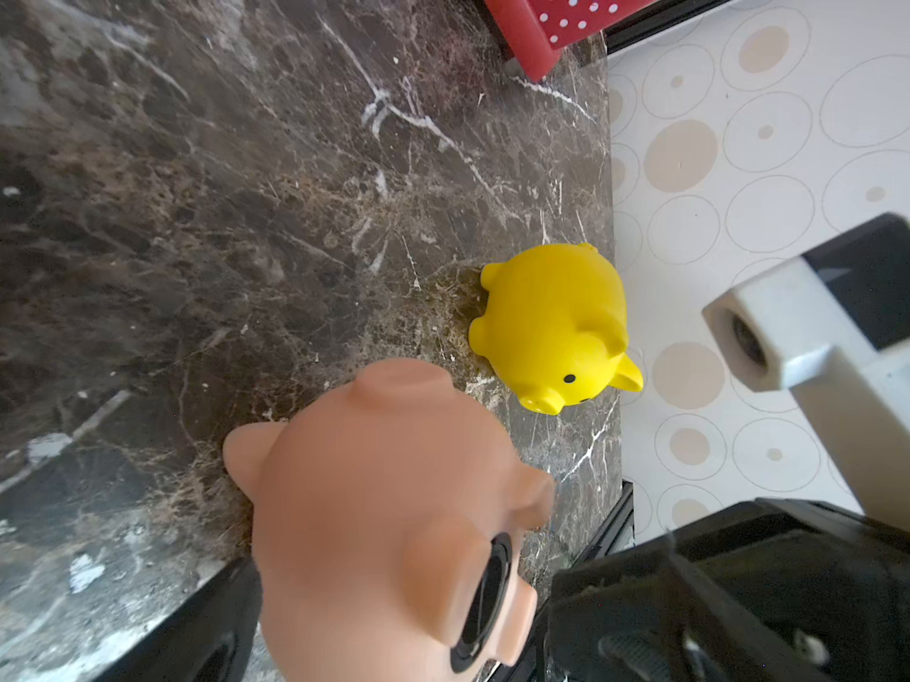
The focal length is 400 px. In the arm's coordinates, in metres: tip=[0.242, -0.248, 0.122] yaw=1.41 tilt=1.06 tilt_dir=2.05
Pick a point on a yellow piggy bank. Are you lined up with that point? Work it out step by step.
Yellow piggy bank: pixel (557, 326)
Spot straight below the gripper: (393, 559)
Error right in the picture: about 0.163 m
Error up in the picture: about 0.079 m
Picture right, in the arm's axes = (cos(yaw), sin(yaw)) = (cos(1.41), sin(1.41)) = (0.160, 0.987)
Picture up, in the arm's axes = (-sin(yaw), cos(yaw)) = (-0.987, 0.160)
Move = error right * picture right + error up * picture up = 0.163 * (0.160, 0.987) + 0.079 * (-0.987, 0.160) = (-0.052, 0.174) m
Target = tip + move = (0.242, -0.248) + (-0.052, 0.174) = (0.190, -0.074) m
Distance to move = sqrt((-0.052)^2 + 0.174^2) = 0.182 m
Lined up (within 0.02 m)? 0.182 >= 0.02, so no
